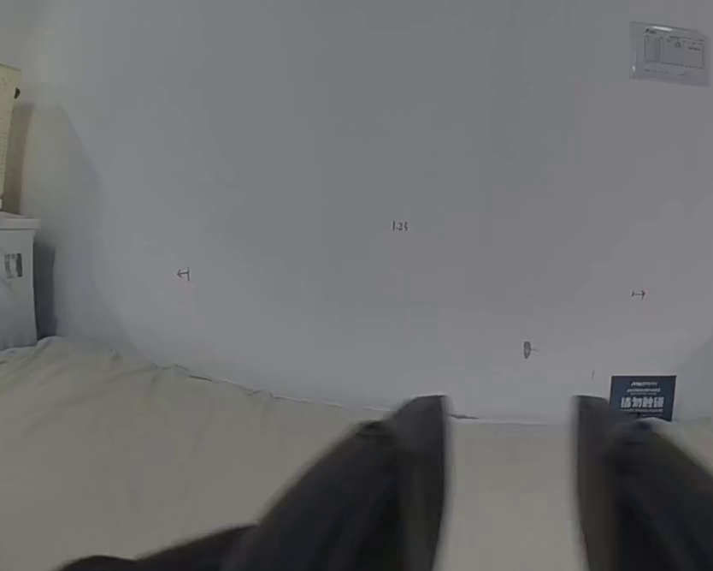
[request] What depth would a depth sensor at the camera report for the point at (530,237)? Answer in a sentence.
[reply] From the lens, the point at (530,237) is about 112.3 centimeters away.
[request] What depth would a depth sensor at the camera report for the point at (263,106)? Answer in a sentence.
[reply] From the lens, the point at (263,106) is about 129.8 centimeters away.
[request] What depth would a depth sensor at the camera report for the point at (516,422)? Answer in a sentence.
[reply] From the lens, the point at (516,422) is about 118.4 centimeters away.
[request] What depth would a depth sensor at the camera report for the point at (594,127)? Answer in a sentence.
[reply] From the lens, the point at (594,127) is about 103.9 centimeters away.
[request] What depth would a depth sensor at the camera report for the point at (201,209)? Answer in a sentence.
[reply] From the lens, the point at (201,209) is about 139.2 centimeters away.
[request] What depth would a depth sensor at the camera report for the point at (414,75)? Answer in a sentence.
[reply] From the lens, the point at (414,75) is about 116.1 centimeters away.
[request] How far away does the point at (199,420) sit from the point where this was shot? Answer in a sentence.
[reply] The distance from the camera to the point at (199,420) comes out to 106.4 centimeters.
